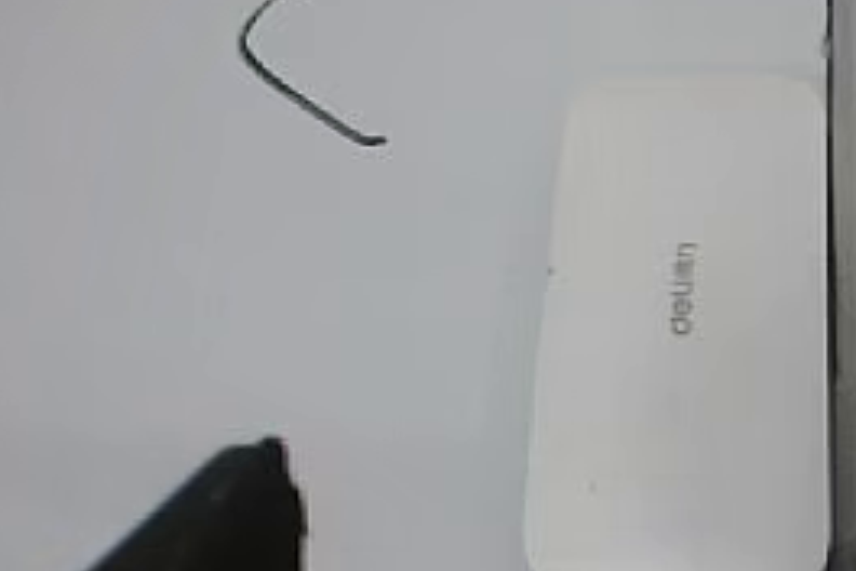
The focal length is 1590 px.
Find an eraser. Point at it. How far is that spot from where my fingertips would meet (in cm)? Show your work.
Where the fingertips would meet: pixel (643, 541), depth ≈ 12.1 cm
Eraser: pixel (682, 345), depth ≈ 35.8 cm
Forward = object depth - fingertip depth = 35.8 - 12.1 = 23.7 cm
Right of the fingertips ≈ 0.6 cm
Down from the fingertips ≈ 0.6 cm
Straight-line distance = √(forward² + right² + down²) = √(23.7² + 0.6² + 0.6²) = 23.7 cm
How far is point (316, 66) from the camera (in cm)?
42.2
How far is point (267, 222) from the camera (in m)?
0.39
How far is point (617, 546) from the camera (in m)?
0.33
